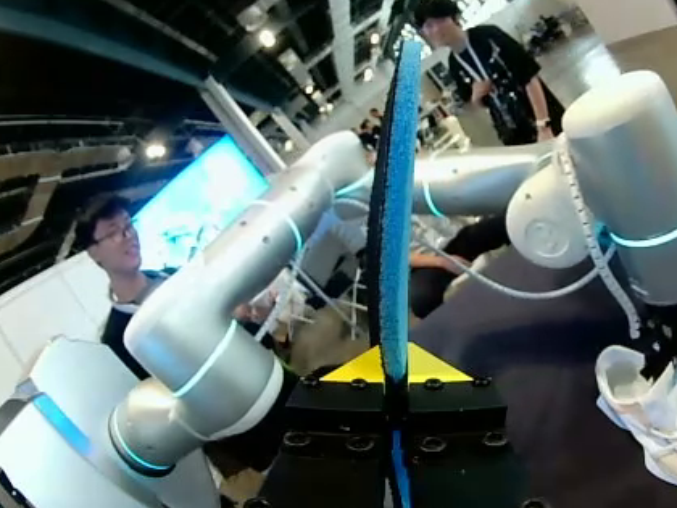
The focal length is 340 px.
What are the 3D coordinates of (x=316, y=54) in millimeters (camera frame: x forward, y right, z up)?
(6725, -652, 4460)

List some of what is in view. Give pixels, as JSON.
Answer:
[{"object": "insole", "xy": [392, 197]}]

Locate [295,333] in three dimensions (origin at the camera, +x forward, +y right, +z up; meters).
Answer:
(4.438, -0.588, -1.052)

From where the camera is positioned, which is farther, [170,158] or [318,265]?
[170,158]

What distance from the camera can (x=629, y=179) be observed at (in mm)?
162

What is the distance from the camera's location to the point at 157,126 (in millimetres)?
6021

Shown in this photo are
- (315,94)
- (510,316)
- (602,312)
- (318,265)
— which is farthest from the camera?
(315,94)

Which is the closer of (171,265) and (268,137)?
(171,265)

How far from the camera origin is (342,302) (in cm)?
319.6

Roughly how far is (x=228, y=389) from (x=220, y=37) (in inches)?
265.32

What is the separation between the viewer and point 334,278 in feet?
9.57

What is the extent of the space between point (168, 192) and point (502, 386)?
1817 millimetres

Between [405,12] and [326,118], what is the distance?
10.295ft

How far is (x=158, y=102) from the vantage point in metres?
5.68

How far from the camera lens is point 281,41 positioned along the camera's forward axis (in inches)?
251.28

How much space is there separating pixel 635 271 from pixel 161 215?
77.76 inches

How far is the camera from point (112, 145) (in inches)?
218.85

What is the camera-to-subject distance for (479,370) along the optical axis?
2.186 ft
